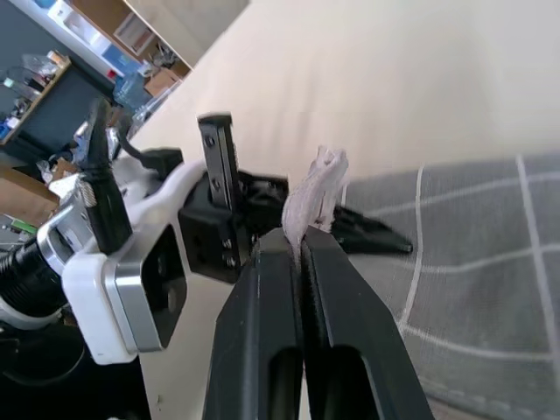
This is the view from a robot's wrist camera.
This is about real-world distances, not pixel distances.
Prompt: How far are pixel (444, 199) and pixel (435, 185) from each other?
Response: About 0.5 inches

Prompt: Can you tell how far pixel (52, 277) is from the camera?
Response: About 9.5 inches

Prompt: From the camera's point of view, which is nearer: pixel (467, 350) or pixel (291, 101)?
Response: Pixel (467, 350)

